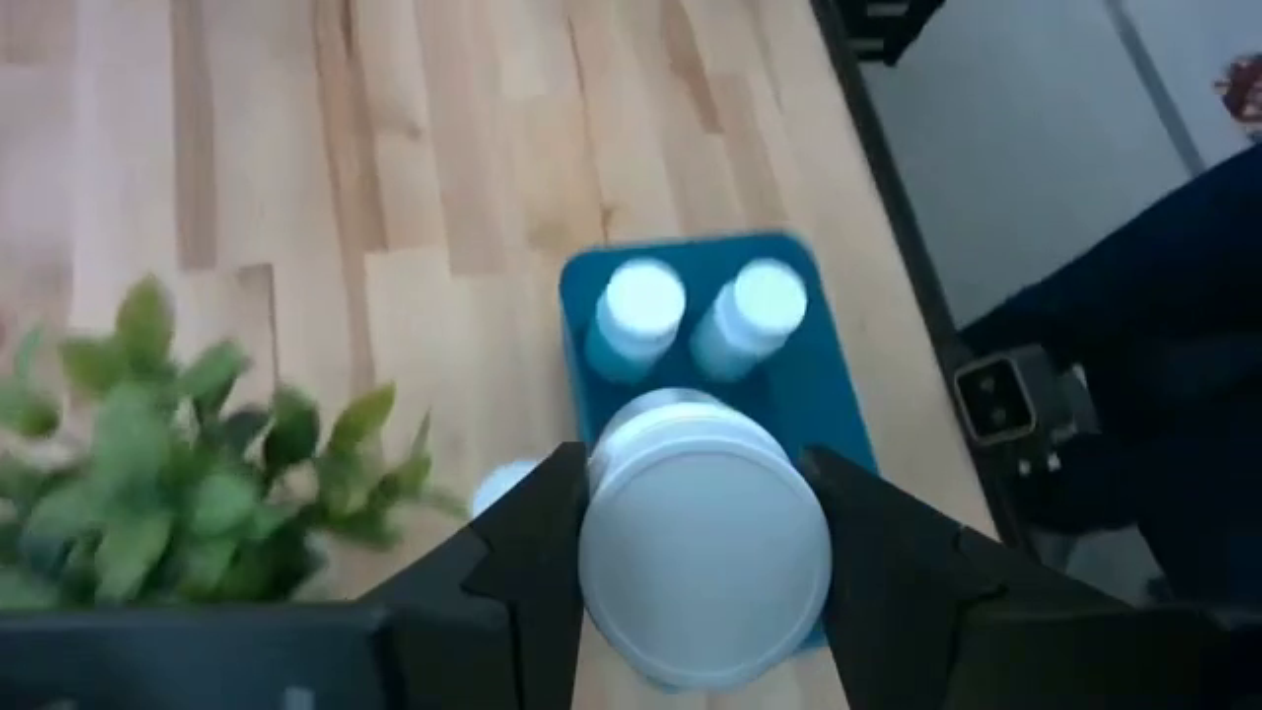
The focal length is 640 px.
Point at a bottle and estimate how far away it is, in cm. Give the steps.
Position in the image: (756, 314)
Edges: (720, 294), (775, 350)
Size in the image = √((775 − 720)² + (350 − 294)²) = 78 px
True size ≈ 3.7 cm
Distance = focal length × true size / size in the image = 640 × 3.7 / 78 = 30.4 cm
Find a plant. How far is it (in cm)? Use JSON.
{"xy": [168, 519], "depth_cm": 15.3}
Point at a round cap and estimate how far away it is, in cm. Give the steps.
Position in the image: (702, 541)
Edges: (580, 554), (829, 554)
Size in the image = 829 − 580 = 249 px
True size ≈ 3.3 cm
Distance = focal length × true size / size in the image = 640 × 3.3 / 249 = 8.5 cm
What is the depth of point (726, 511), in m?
0.08
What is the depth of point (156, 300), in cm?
17.7
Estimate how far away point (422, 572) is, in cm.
6.4
